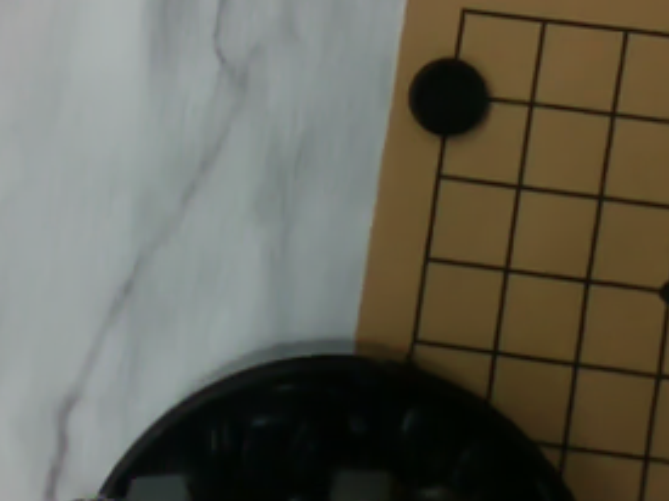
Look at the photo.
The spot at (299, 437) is 40 millimeters above the table.
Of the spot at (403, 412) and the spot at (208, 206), the spot at (403, 412) is higher.
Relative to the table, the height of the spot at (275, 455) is 40 millimeters.
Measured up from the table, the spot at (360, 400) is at 41 millimeters.
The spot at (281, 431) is 40 millimeters above the table.
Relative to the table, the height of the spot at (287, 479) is 40 millimeters.
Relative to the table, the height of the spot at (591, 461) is 0 millimeters.
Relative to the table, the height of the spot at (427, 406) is 43 millimeters.
